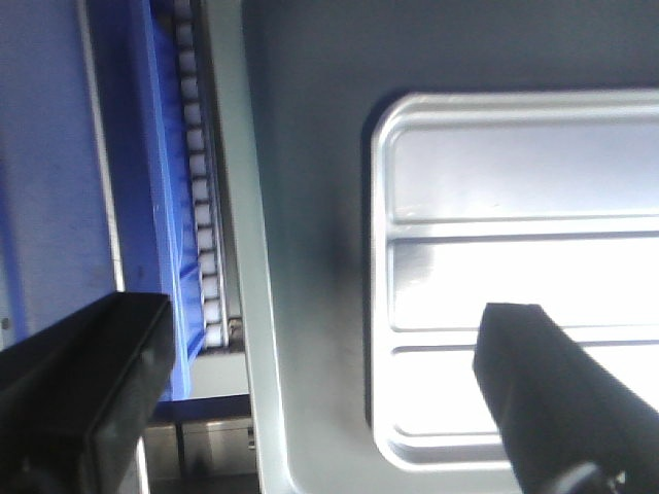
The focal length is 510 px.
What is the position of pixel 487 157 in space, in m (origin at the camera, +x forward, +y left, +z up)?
(0.159, -0.053, 0.021)

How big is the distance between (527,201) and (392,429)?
0.088m

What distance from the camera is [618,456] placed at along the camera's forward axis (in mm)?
71

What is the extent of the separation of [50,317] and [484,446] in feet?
0.541

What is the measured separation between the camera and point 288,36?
155 millimetres

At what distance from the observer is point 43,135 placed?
18.7 centimetres

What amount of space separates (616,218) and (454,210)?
5.2cm

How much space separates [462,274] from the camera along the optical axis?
16.6cm

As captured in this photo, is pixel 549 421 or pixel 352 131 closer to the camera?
pixel 549 421

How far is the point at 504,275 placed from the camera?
167 millimetres

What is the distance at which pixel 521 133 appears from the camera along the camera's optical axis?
0.520ft

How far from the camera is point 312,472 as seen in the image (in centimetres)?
18.3

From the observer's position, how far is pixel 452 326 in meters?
0.168

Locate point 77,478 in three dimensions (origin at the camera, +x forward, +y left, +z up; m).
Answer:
(0.070, 0.032, -0.034)

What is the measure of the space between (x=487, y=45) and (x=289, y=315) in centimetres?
10.5

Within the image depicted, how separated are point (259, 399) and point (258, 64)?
0.362ft

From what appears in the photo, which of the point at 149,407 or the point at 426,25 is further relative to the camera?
the point at 426,25

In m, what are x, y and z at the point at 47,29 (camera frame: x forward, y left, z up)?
(0.186, 0.098, 0.071)

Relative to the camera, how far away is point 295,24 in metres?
0.154

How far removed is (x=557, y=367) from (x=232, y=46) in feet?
0.389
